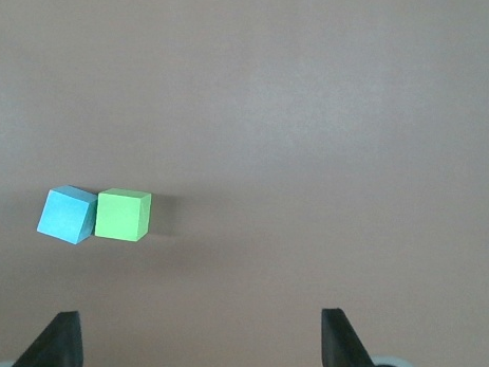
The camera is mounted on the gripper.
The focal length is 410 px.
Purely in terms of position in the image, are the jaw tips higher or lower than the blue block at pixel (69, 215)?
In the image, the jaw tips appear lower than the blue block at pixel (69, 215).
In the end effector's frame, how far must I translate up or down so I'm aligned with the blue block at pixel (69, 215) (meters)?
For the arm to point straight at the blue block at pixel (69, 215), its up/down shift in the gripper frame is 0.052 m down.
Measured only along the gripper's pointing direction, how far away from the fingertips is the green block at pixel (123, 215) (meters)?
Something like 0.390 m.
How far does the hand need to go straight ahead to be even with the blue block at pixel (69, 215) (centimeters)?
39.4 cm in the pointing direction.
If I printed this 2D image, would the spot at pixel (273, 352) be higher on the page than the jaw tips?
No.
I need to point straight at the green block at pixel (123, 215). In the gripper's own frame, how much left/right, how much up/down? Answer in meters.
Aligning the claw with the green block at pixel (123, 215) in gripper coordinates takes 0.130 m left and 0.051 m down.
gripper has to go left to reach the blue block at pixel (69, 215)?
yes
